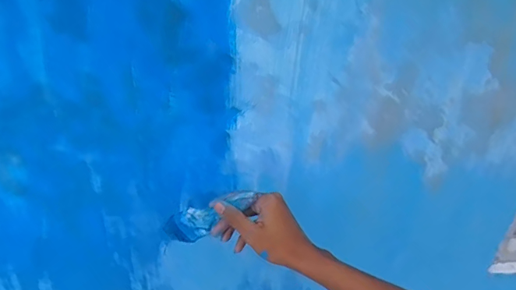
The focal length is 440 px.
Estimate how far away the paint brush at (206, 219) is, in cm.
57.2
